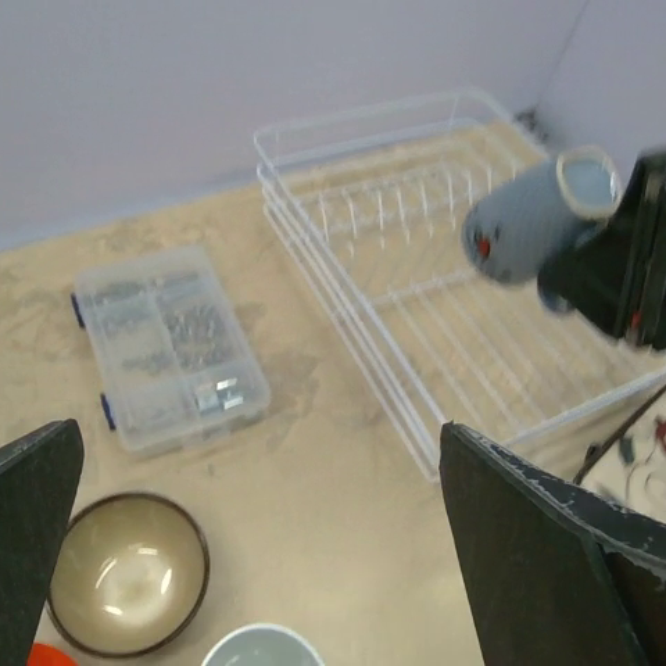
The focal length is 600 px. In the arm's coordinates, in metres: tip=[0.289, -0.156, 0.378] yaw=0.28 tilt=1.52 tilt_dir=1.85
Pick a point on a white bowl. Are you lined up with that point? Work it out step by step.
White bowl: at (261, 637)
Going straight down, the gripper lands: below the image
Gap right in the image ≈ 0.014 m
Gap up in the image ≈ 0.013 m
Image right, in the arm's axes = (cos(yaw), sin(yaw)) = (cos(0.28), sin(0.28)) = (0.961, 0.276)
Image up, in the arm's axes = (-sin(yaw), cos(yaw)) = (-0.276, 0.961)
Move = gap right × image right + gap up × image up = 0.014 × (0.961, 0.276) + 0.013 × (-0.276, 0.961) = (0.010, 0.016) m
Goal = tip + move = (0.289, -0.156) + (0.010, 0.016) = (0.299, -0.140) m
Length of the move = √(0.010² + 0.016²) = 0.019 m
Lined up (within 0.02 m)? 0.019 < 0.02, so yes
